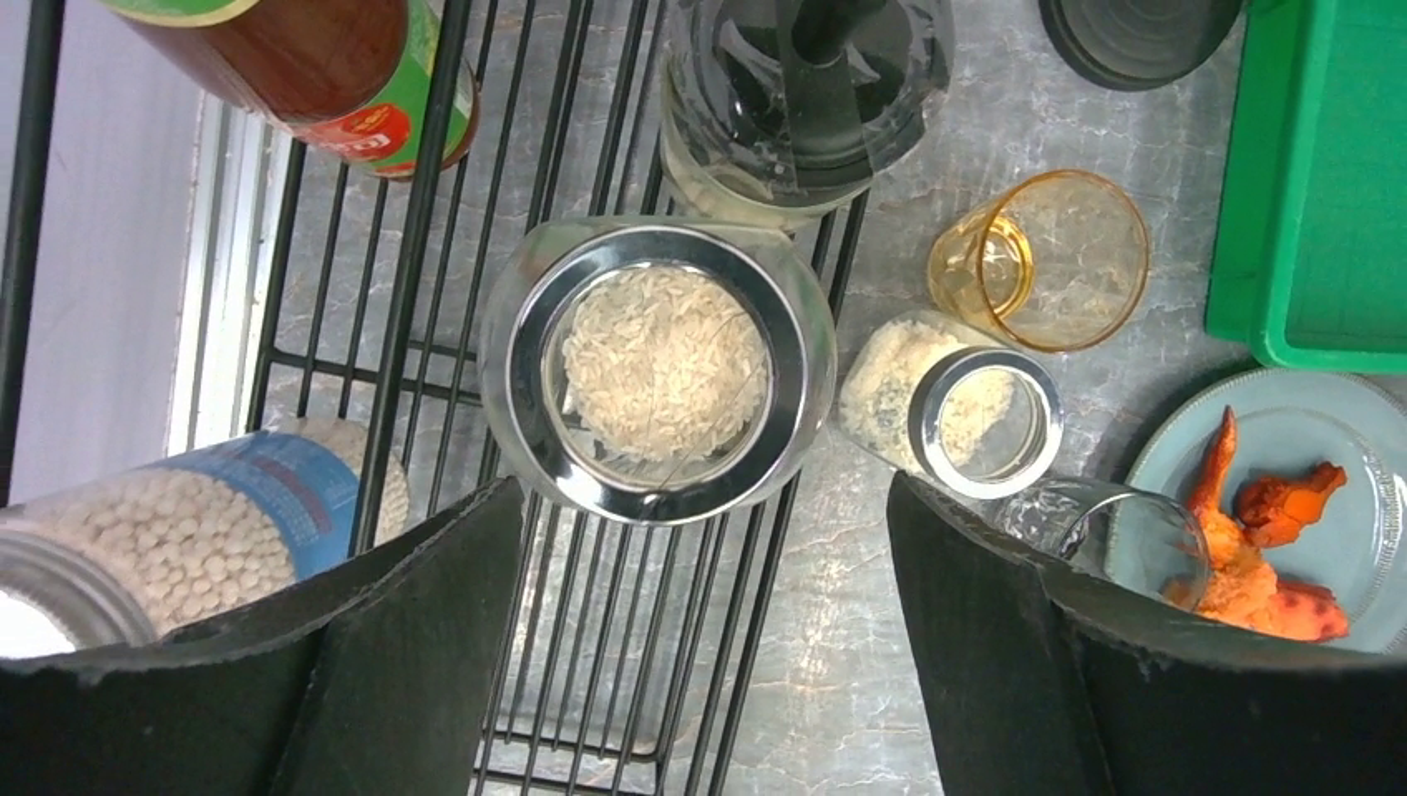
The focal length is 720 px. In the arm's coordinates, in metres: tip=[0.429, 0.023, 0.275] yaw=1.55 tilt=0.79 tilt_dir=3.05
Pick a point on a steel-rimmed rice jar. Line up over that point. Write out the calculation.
Steel-rimmed rice jar: pixel (671, 299)
Spot straight below the gripper: (697, 470)
Gap right in the image ≈ -0.005 m
Gap up in the image ≈ 0.045 m
Image right, in the arm's axes = (cos(yaw), sin(yaw)) = (cos(1.55), sin(1.55)) = (0.021, 1.000)
Image up, in the arm's axes = (-sin(yaw), cos(yaw)) = (-1.000, 0.021)
Move = gap right × image right + gap up × image up = -0.005 × (0.021, 1.000) + 0.045 × (-1.000, 0.021) = (-0.045, -0.004) m
Goal = tip + move = (0.429, 0.023) + (-0.045, -0.004) = (0.384, 0.019) m
Distance to move = √((-0.045)² + (-0.004)²) = 0.045 m
Already lined up (within 0.02 m)? 0.045 ≥ 0.02, so no
